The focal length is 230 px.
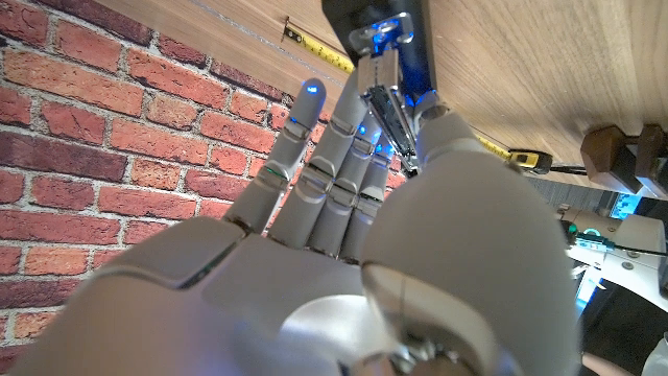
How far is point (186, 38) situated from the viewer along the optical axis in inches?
18.20

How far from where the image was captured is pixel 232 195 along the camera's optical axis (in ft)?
2.076

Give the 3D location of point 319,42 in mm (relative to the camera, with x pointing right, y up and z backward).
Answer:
(-23, 185, -302)

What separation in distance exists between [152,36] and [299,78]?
312 millimetres

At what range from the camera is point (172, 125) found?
53.2 centimetres

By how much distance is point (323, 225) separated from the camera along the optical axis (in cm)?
11.0

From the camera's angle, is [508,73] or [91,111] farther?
[91,111]

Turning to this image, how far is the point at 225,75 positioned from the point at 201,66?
0.167 ft

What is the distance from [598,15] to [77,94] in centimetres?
73.5

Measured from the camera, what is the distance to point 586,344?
1.429 meters

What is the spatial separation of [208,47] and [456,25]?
481mm

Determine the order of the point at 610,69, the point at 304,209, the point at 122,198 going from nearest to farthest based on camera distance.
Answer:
the point at 304,209 < the point at 610,69 < the point at 122,198

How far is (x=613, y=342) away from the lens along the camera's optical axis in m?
1.348

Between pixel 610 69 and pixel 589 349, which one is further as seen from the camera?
pixel 589 349

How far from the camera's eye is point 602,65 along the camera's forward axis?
194 mm

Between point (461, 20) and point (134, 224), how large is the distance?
0.698 m

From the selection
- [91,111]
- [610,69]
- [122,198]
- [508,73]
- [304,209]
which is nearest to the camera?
[304,209]

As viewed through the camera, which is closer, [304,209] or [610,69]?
[304,209]

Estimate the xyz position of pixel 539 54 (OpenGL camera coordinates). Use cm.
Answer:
(17.7, 11.5, -20.5)

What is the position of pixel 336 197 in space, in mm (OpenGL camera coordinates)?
(-1, -1, -117)

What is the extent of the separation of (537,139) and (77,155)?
0.859 m

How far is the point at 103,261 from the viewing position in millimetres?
526

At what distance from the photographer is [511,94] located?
282mm
